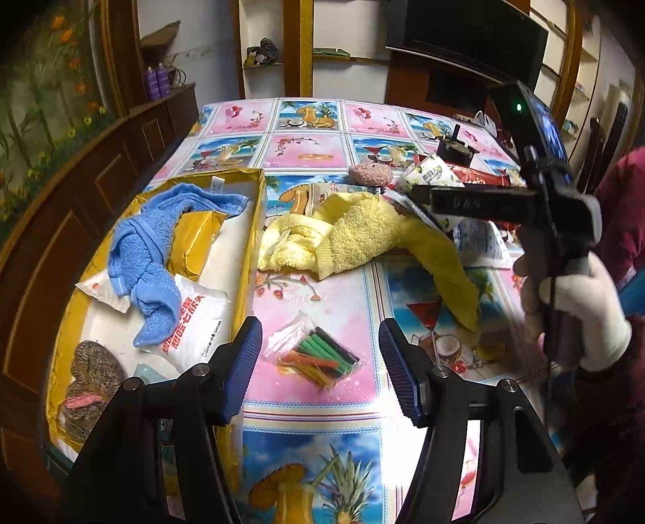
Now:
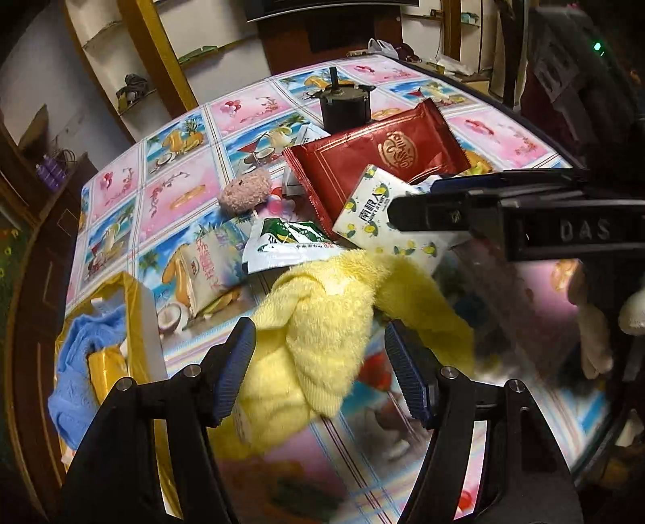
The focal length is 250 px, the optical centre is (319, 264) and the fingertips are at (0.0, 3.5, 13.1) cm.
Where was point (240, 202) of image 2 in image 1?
[370, 177]
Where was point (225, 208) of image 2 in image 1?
[354, 177]
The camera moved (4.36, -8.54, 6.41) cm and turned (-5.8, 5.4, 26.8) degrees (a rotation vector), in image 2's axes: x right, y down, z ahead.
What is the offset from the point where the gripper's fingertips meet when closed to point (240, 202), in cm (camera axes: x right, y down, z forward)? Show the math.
In image 1: (370, 177)
Lens distortion: too large to triangulate
Estimated depth ≈ 20.4 cm
Right of the camera ≈ -6.8 cm
Down from the camera ≈ -5.4 cm
From the fingertips = (right, down, depth) - fingertips = (-6.8, -5.4, 20.4) - (0.0, 3.5, 13.1) = (-6.8, -8.9, 7.3) cm
Between the fingers? no
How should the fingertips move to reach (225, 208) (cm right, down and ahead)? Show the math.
In image 1: (354, 177)
Lens distortion: small
Corrected for the turn = (354, 177) rotated by (5.8, -5.4, -26.8) degrees = (281, 147)
Shift in y = 147 - 208 = -61 px
Pixels from centre = 147 - 264 = -117 px
Depth = (focal length × move down - pixels from centre × move ahead) / shift = (250 × (-8.54) - (-117) × 6.41) / (-61) = (-2135 - (-749.97)) / (-61) = -1385.03 / (-61) = 22.7 cm
Right of the camera ≈ -9.2 cm
Down from the camera ≈ -5.5 cm
From the fingertips = (right, down, depth) - fingertips = (-9.2, -5.5, 22.7) - (0.0, 3.5, 13.1) = (-9.2, -9.0, 9.6) cm
Between the fingers? no
